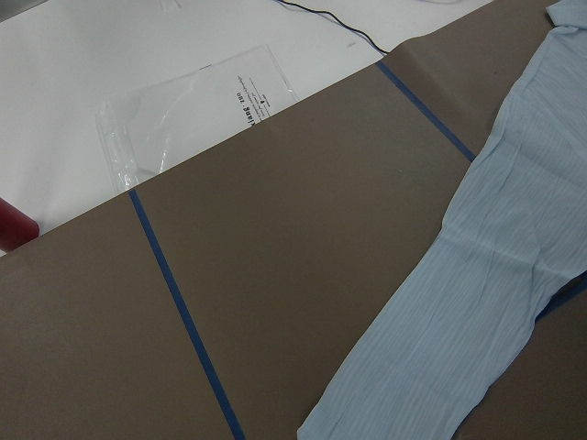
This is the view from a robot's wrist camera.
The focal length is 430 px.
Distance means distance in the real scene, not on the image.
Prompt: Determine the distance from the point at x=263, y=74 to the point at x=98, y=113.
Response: About 12.4 in.

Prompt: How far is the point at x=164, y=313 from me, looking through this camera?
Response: About 19.6 in.

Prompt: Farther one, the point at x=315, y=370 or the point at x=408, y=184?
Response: The point at x=408, y=184.

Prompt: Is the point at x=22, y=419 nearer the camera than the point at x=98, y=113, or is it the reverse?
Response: The point at x=22, y=419.

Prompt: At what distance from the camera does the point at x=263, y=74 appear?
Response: About 31.0 in.

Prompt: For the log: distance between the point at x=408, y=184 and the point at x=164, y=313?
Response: About 13.2 in.

